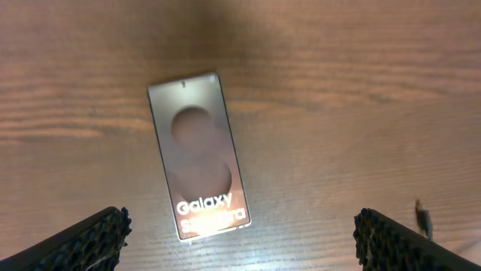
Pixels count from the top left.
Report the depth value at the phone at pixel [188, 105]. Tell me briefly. Maybe 25.4 centimetres.
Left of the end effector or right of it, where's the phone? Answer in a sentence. I'd say left.
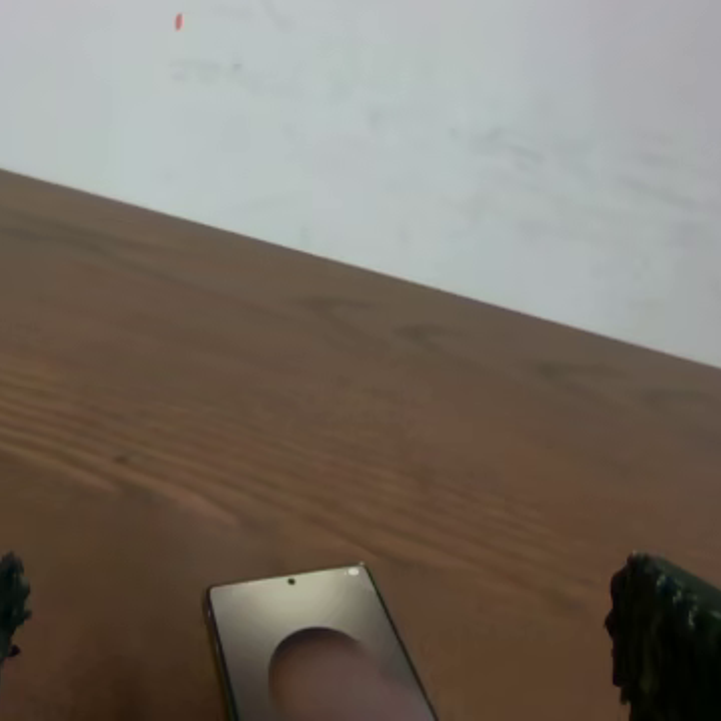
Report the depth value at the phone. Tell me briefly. Maybe 26.2 centimetres.
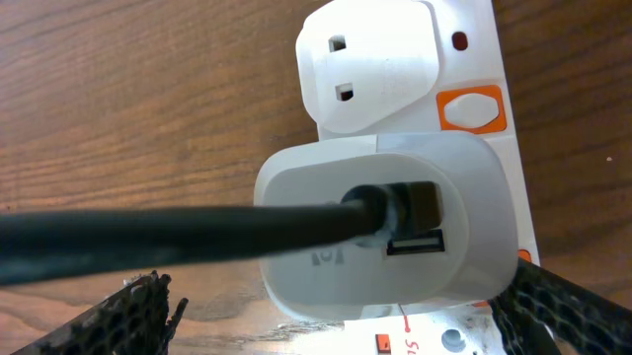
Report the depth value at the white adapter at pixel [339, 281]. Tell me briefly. Maybe 8.1 centimetres.
